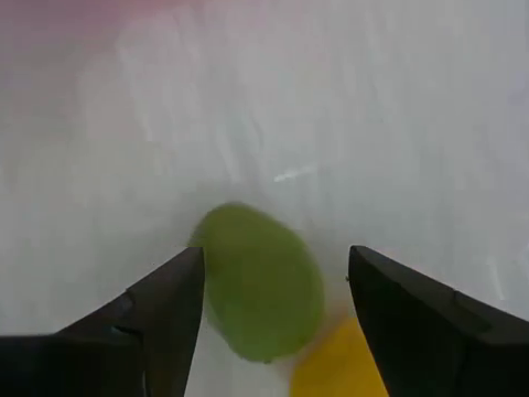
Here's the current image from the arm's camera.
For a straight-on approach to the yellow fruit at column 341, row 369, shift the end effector 29 millimeters right and 62 millimeters down.
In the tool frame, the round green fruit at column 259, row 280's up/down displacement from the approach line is 27 millimeters down.
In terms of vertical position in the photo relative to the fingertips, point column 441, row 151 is further up.
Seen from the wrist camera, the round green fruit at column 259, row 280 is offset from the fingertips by 5 millimeters left.
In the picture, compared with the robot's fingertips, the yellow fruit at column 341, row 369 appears lower.
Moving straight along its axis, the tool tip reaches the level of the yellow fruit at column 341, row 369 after 18 millimeters.
